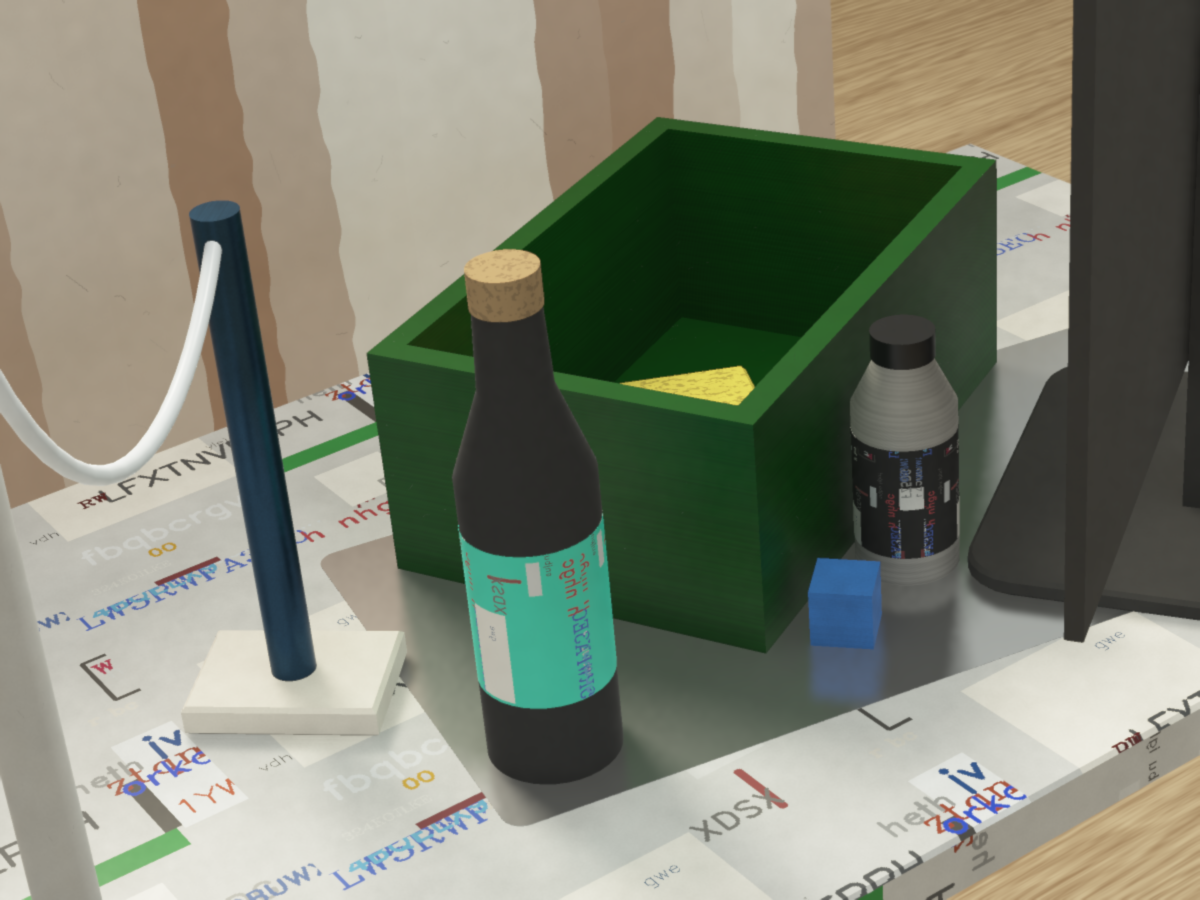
What is the depth value of the block located at x=845, y=603 in centimetres? Round it.

110 cm.

Length of the straight line joining the surface at x=658, y=510 and the surface at x=680, y=458 in centimetres? Round it.

3 cm.

i need the depth for the bottle located at x=905, y=456
Give it in centimetres. Round it.

112 cm.

Is the camera more than 200 cm away from the surface at x=303, y=611? Write 1 for yes and 0 for no.

0

Which of the surface at x=567, y=197 and the surface at x=658, y=510 is at the greater distance from the camera?

The surface at x=567, y=197.

Who's closer to the camera, the surface at x=853, y=601 or the surface at x=26, y=177?

The surface at x=853, y=601.

The block located at x=845, y=603 and the bottle located at x=905, y=456: distance in centimetres? Round it.

7 cm.

Please report the distance between the lens and the surface at x=489, y=703. Give it in centimetres. Round it.

104 cm.

